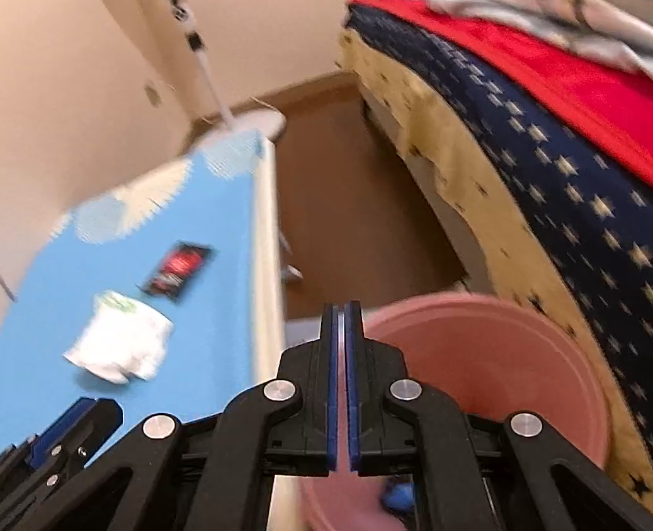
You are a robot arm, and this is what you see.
whats closer to the camera point 541,96 or point 521,338 I'd say point 541,96.
how far is it point 521,338 to point 39,260 73.2 cm or so.
Give the depth of point 39,23 relative to the camera. It's roughly 59.4 cm from the lens.
